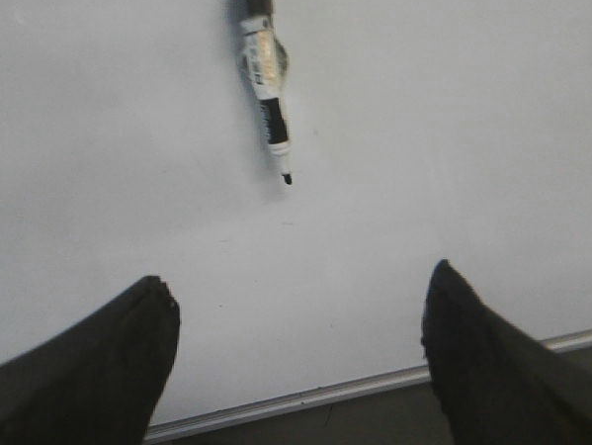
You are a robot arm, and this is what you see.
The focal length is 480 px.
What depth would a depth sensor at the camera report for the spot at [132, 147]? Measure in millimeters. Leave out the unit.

319

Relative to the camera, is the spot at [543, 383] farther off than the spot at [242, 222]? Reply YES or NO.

NO

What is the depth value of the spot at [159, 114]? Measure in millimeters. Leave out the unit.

312

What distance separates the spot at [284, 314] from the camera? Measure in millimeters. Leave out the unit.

386

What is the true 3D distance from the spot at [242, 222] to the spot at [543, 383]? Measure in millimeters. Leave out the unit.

289

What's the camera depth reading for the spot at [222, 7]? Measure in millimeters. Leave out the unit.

289

